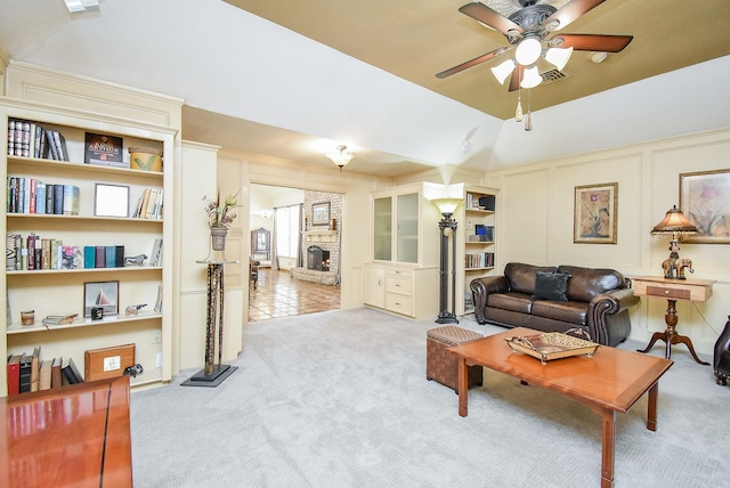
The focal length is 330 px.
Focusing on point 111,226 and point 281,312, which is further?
point 281,312

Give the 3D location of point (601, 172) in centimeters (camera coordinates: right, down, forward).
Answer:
(334, -100, 465)

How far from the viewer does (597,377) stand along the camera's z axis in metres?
1.97

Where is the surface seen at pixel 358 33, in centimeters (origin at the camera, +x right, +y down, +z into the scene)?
(-5, -181, 283)

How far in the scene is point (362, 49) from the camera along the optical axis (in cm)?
306

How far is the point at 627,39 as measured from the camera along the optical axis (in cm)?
203

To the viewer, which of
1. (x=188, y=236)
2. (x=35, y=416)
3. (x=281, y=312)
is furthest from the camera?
(x=281, y=312)

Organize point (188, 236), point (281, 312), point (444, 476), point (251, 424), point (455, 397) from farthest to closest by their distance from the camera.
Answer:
point (281, 312) → point (188, 236) → point (455, 397) → point (251, 424) → point (444, 476)

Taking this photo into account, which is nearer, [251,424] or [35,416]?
[35,416]

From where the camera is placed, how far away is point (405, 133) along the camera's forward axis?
4.44m

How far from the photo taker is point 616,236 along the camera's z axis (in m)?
4.50

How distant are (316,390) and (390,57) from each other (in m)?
3.12

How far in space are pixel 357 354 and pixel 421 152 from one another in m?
3.04

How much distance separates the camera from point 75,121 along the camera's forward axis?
7.82 ft

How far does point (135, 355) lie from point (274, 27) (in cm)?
298

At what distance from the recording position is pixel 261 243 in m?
13.0

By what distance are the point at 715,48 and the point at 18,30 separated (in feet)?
18.2

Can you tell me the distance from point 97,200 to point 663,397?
4.81m

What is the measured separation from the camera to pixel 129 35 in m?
2.47

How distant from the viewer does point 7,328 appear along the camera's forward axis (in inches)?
89.2

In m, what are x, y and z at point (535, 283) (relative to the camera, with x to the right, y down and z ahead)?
(2.39, 0.55, 4.62)

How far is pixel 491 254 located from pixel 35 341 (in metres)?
5.82

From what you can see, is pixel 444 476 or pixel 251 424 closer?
pixel 444 476
